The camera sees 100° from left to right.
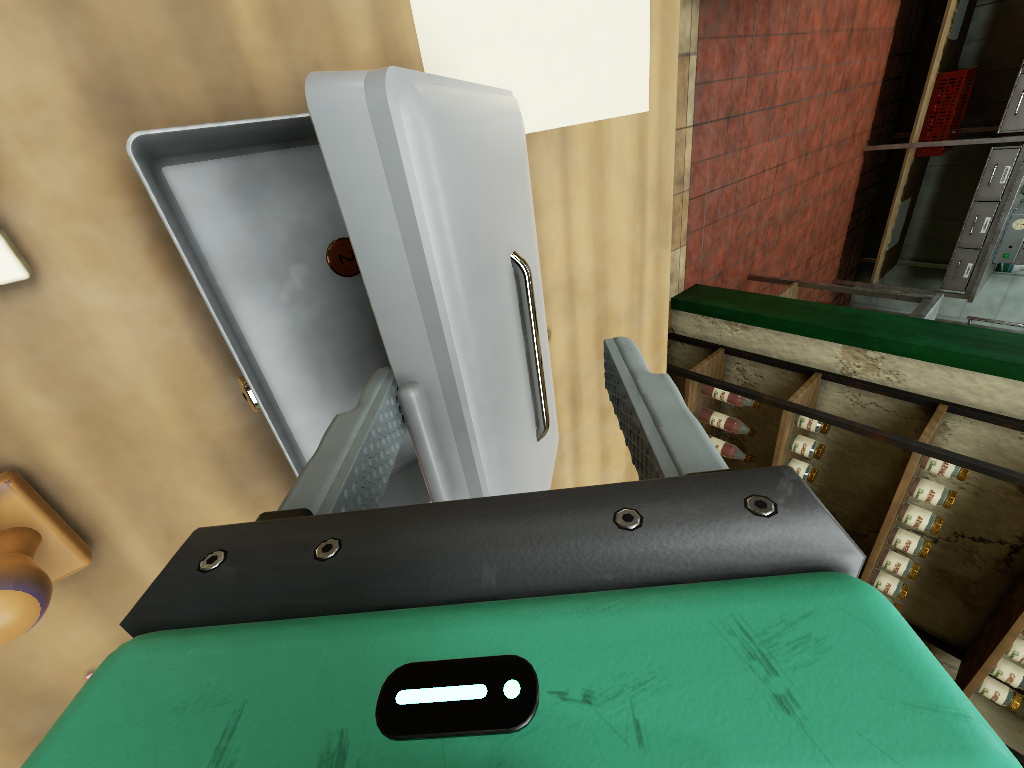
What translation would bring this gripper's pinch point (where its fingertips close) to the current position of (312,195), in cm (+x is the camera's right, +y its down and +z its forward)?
(-11.4, -10.8, 9.0)

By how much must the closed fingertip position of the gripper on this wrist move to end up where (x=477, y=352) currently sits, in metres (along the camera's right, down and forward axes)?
(-0.009, -0.008, -0.011)

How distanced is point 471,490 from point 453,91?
143mm

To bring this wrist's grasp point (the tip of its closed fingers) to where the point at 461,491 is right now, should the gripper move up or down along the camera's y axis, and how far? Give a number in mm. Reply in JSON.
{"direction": "down", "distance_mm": 47}

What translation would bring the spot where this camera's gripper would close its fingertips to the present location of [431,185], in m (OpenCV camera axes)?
(-0.020, -0.053, -0.042)

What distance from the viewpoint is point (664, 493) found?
73 millimetres

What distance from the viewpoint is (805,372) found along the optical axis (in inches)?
70.95

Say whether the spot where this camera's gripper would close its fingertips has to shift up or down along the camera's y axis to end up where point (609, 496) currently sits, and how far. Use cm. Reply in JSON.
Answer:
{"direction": "down", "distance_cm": 2.3}

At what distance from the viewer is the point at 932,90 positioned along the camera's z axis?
2.944 metres

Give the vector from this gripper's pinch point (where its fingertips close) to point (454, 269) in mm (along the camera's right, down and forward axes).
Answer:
(-15, -33, -28)

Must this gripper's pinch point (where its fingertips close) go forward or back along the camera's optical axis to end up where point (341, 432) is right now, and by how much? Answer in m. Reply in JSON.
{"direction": "back", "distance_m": 0.038}

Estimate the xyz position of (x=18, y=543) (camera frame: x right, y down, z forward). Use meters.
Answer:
(-0.228, 0.074, 0.200)

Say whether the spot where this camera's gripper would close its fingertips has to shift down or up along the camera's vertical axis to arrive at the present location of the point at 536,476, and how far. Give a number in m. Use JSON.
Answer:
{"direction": "down", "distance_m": 0.057}

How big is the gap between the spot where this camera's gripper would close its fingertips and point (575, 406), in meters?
0.336

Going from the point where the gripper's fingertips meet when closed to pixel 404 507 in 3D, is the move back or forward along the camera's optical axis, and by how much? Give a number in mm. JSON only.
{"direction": "back", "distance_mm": 85}

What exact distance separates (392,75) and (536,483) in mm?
202

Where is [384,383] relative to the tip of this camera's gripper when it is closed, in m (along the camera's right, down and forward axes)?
(-0.041, 0.003, -0.013)

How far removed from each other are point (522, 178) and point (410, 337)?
0.441 ft

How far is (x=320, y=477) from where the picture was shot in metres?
0.110

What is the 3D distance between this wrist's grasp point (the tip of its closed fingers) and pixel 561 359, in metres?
0.292
